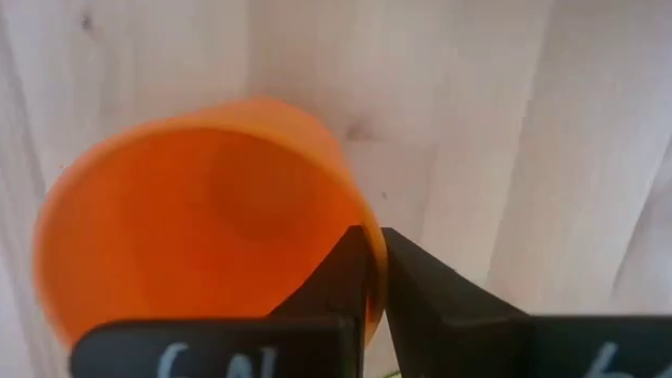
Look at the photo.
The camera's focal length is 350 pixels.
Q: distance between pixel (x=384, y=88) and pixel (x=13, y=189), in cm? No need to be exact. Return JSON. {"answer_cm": 17}
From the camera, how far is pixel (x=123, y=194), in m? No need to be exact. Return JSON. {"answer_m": 0.12}
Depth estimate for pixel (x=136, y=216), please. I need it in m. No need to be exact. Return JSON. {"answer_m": 0.12}
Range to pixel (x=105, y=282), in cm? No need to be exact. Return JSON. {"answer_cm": 11}
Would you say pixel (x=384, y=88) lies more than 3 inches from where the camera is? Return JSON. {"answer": true}
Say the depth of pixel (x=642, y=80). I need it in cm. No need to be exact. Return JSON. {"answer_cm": 18}
